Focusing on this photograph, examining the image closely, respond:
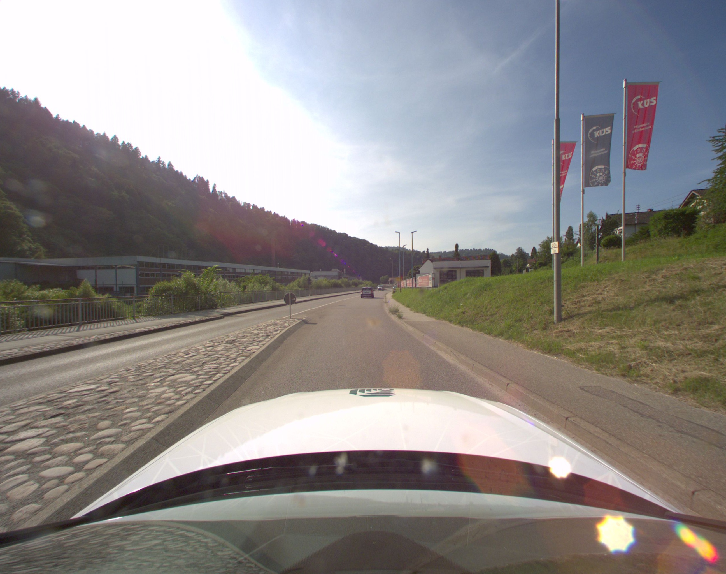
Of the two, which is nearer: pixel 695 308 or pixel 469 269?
pixel 695 308

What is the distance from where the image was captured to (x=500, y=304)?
8.81 metres

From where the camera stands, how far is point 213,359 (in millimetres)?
5461

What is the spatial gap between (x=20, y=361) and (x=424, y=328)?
437 inches

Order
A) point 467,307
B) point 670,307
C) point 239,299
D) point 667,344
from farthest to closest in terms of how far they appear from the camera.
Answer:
1. point 239,299
2. point 467,307
3. point 670,307
4. point 667,344

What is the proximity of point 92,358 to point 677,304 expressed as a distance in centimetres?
1295

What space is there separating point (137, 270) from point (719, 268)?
8658 cm

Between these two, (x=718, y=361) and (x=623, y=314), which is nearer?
(x=718, y=361)

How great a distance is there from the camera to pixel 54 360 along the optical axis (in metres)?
7.21

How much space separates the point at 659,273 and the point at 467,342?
13.8 ft

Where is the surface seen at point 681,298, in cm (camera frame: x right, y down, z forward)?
(559, 23, 484)

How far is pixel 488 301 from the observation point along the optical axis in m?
10.1

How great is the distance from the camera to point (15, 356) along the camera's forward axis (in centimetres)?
727

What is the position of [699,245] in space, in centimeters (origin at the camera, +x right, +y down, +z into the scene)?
(3852, -454, 3161)

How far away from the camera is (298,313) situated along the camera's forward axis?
58.2 feet

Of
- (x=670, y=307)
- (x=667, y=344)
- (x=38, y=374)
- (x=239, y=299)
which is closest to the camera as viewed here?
(x=667, y=344)

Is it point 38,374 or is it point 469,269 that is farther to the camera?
point 469,269

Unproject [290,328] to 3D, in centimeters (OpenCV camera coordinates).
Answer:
(-283, 155, 986)

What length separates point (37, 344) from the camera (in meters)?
8.83

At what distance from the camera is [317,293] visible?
46412 mm

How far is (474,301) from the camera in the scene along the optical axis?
10.7m

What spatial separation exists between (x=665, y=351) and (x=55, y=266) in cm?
10055

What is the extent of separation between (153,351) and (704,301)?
12084mm
